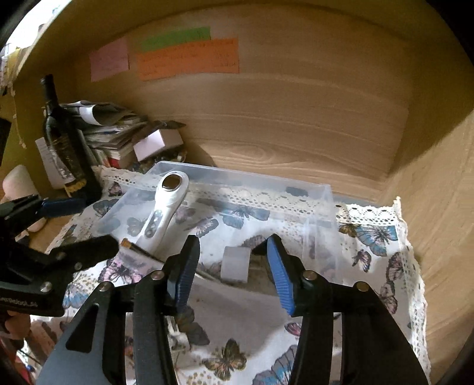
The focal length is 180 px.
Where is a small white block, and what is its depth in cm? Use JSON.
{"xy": [235, 264], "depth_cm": 18.0}
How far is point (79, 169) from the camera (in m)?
0.257
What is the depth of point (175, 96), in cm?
30.1
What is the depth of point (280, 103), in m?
0.266
